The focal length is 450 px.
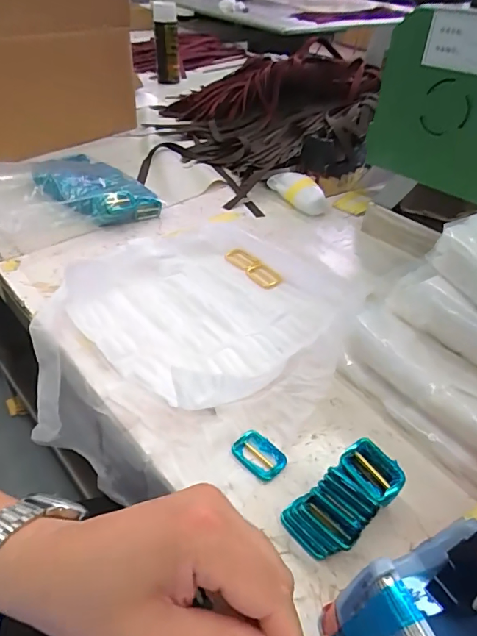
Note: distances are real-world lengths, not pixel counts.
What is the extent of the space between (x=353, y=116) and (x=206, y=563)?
30.63 inches

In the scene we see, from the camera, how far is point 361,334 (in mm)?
414

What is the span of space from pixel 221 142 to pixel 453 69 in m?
0.598

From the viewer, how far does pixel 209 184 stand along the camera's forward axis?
79.5cm

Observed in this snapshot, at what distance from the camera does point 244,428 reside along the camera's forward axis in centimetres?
40.6

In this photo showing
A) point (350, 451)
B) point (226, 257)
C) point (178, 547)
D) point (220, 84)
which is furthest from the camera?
point (220, 84)

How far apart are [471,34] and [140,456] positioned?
44.6cm

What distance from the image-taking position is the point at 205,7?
1.888m

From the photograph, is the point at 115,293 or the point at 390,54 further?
the point at 115,293

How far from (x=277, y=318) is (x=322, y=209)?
0.934 ft

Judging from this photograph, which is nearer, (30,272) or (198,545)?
(198,545)

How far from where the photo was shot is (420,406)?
1.277 ft

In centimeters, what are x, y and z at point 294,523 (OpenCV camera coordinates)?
(4.1, 15.2, 33.2)

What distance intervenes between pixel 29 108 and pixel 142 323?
807 mm

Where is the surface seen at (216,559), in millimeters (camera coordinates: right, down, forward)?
(-10, 113, 210)

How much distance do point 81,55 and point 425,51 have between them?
2.273ft

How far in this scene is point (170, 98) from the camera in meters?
1.203

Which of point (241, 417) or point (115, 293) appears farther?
point (115, 293)

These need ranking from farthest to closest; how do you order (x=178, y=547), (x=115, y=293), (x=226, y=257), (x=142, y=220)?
(x=142, y=220) > (x=226, y=257) > (x=115, y=293) > (x=178, y=547)

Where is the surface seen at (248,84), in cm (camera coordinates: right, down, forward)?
(2.4, -54.8, 104.7)

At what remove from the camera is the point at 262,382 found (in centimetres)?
42.3

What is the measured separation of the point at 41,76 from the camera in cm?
92.4

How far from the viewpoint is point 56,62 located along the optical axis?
866 mm
